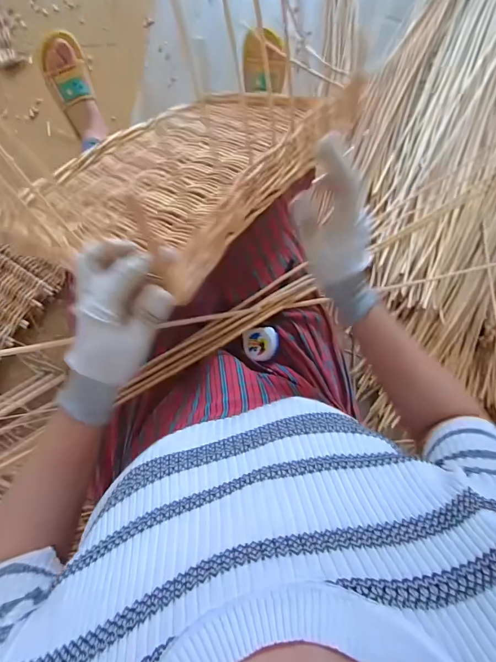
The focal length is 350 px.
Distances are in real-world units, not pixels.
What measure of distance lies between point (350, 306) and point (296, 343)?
123 mm

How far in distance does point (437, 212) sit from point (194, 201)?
758 mm

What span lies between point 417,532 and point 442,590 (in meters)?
0.032

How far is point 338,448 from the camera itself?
0.912 ft

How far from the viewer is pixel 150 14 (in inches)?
36.05

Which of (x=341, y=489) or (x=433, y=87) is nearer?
(x=341, y=489)

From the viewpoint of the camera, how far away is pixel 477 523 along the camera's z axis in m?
0.208

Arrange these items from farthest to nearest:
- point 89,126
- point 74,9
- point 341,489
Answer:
1. point 74,9
2. point 89,126
3. point 341,489

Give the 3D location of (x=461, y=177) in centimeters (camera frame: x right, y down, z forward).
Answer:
(57.9, -41.6, 95.3)

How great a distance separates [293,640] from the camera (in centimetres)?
16.4

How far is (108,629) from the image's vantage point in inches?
7.52

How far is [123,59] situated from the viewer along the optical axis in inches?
35.77

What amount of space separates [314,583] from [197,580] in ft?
0.213

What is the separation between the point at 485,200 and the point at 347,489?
1024 millimetres

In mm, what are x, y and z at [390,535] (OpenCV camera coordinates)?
(85, 122, 209)

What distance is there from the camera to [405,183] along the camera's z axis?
95.7 centimetres

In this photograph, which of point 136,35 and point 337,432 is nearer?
point 337,432

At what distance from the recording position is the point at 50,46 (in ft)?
2.360

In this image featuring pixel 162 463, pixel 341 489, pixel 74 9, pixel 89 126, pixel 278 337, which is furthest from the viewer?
pixel 74 9

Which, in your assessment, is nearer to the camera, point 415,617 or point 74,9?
point 415,617

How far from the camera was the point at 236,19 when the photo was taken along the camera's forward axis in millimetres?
750

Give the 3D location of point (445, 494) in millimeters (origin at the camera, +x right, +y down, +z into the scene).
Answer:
(130, 108, 232)

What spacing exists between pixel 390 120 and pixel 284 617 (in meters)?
1.138
